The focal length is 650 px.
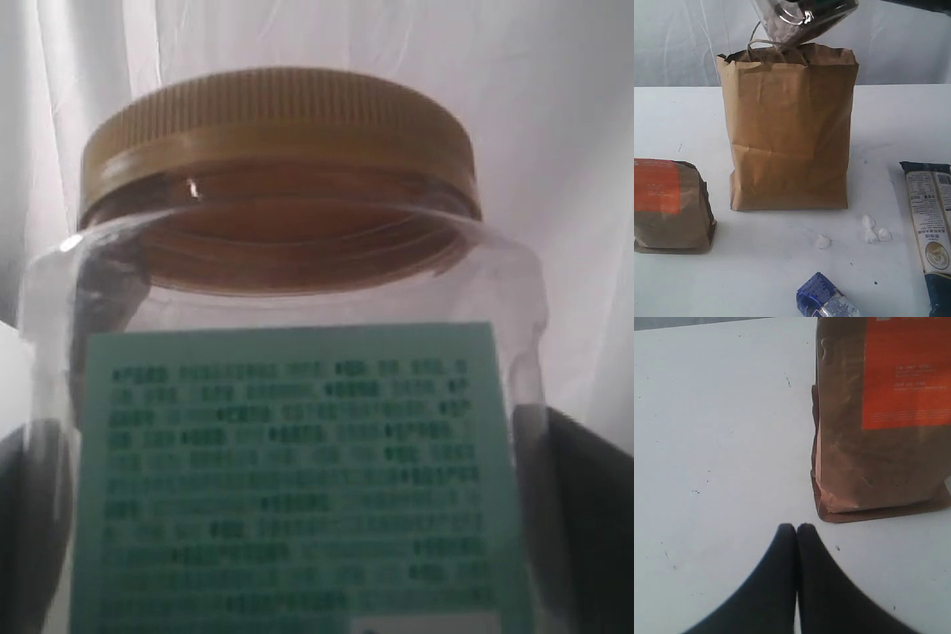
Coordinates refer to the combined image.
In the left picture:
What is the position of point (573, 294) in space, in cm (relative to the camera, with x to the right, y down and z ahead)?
(20.9, -1.8, 55.0)

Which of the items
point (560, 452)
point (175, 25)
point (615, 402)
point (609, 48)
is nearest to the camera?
point (560, 452)

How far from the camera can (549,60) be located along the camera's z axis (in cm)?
49.8

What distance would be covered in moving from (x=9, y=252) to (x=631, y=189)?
97.0 cm

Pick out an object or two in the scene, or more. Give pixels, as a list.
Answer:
- yellow-lidded clear jar (278, 397)

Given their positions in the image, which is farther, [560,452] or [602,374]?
[602,374]

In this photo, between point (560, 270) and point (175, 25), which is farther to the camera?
point (175, 25)

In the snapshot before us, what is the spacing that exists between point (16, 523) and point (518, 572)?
0.225 ft

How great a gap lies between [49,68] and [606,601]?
966mm

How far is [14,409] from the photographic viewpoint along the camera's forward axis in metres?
0.790

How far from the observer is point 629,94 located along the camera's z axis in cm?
47.8

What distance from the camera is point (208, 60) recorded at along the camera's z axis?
69.6 centimetres

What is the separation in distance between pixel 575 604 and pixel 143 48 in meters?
0.788

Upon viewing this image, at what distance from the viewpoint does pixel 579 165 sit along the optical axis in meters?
0.514

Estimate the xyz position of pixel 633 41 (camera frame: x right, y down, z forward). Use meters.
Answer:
(0.219, -0.192, 0.463)

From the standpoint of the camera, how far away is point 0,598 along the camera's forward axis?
93mm

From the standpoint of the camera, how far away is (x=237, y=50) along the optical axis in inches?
26.19

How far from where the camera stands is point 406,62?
56.3 centimetres
